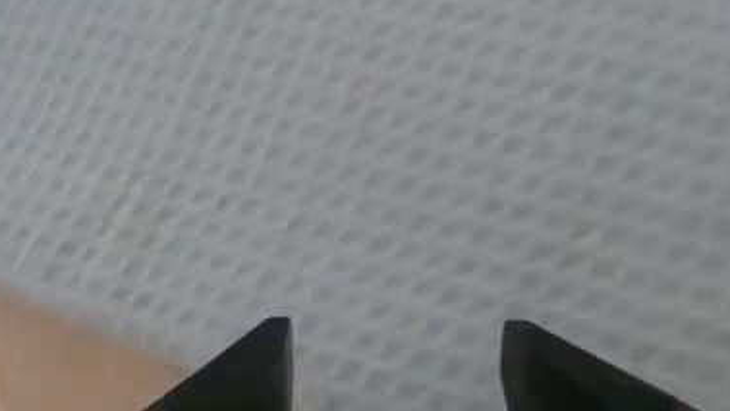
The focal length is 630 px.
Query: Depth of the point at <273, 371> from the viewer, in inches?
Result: 3.4 in.
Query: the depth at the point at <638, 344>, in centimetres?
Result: 13.3 cm.
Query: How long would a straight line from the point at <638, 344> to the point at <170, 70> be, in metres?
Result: 0.137 m.
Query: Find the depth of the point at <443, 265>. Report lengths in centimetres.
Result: 14.6 cm.
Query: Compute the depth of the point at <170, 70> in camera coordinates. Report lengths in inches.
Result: 6.9 in.
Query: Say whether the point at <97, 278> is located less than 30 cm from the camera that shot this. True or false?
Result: True.
